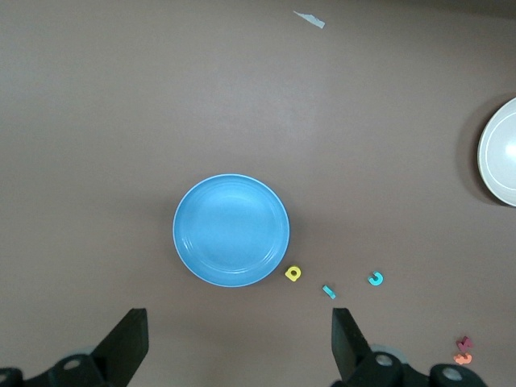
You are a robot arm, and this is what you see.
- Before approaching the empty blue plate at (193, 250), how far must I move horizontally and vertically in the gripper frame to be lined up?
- Left by 10.8 cm, then down by 6.5 cm.
